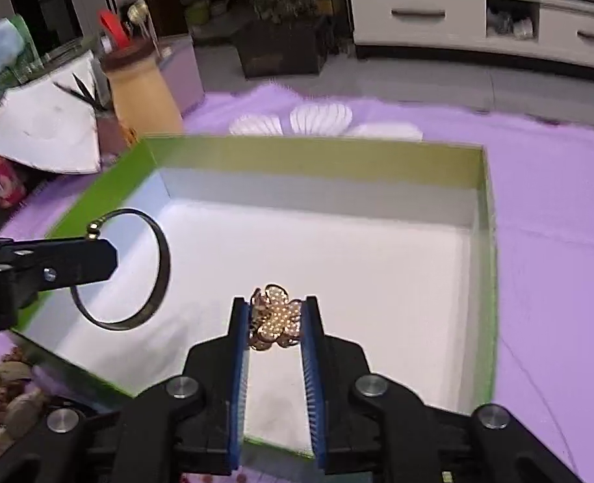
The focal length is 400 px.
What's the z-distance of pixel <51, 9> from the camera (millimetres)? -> 2901 mm
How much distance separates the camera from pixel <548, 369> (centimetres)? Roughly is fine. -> 20 cm
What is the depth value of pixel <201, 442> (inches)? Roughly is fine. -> 3 in
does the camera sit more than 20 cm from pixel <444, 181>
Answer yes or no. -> yes
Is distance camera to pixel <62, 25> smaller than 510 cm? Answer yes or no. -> yes
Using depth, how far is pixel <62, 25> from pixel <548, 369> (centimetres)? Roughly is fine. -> 439 cm
